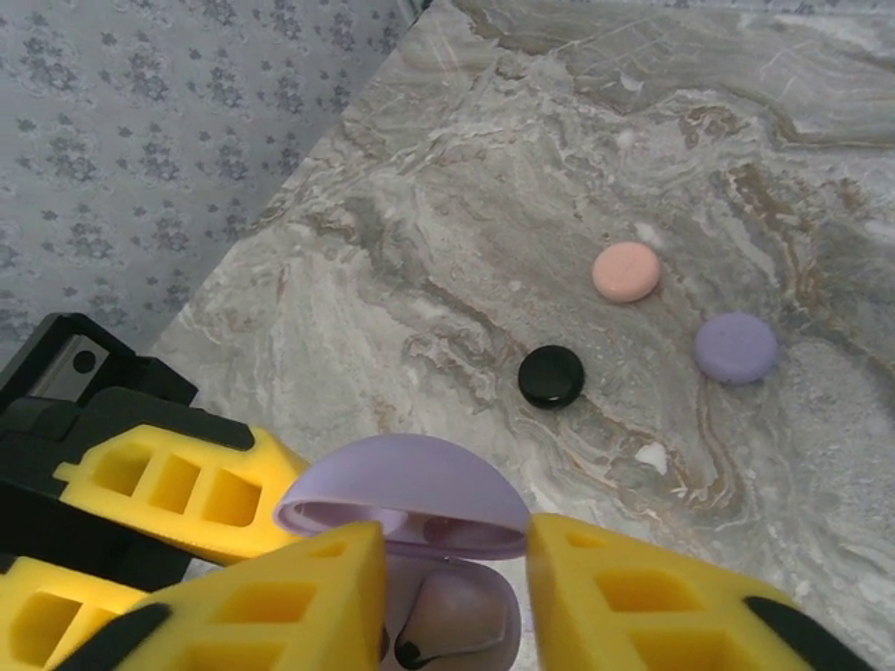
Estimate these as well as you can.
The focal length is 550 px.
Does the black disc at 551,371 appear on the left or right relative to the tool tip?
right

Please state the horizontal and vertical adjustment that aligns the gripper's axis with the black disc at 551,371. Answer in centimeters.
7.4 centimeters right, 12.0 centimeters down

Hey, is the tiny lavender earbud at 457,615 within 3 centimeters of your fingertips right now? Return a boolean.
true

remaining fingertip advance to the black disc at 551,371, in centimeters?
~27.8 centimeters

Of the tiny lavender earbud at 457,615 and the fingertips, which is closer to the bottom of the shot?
the tiny lavender earbud at 457,615

